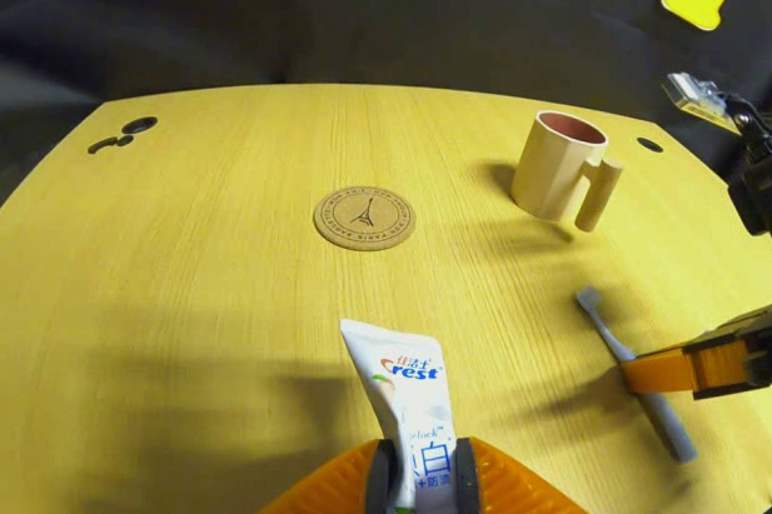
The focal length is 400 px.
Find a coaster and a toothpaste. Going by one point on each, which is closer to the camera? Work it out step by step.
Coaster: at (365, 218), depth ≈ 34.5 cm
Toothpaste: at (408, 399), depth ≈ 13.4 cm
Compare the depths: 13.4 < 34.5
Answer: toothpaste
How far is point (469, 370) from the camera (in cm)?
25.2
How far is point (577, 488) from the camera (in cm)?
19.6
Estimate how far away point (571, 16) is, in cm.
48.1
